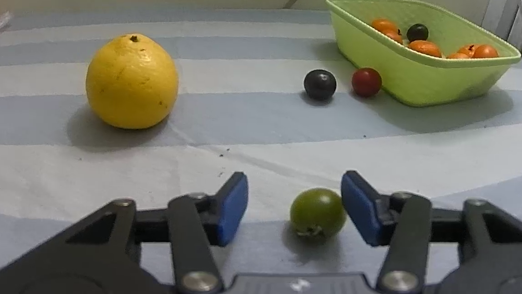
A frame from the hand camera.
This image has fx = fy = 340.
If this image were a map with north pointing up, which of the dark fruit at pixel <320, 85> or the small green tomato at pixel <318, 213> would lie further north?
the dark fruit
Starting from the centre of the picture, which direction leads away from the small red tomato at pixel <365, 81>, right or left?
left
